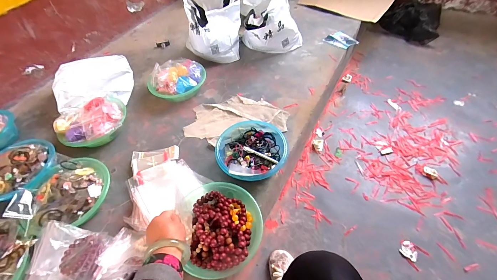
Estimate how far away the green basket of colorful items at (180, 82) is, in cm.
101.1
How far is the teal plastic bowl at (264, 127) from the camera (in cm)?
80.2
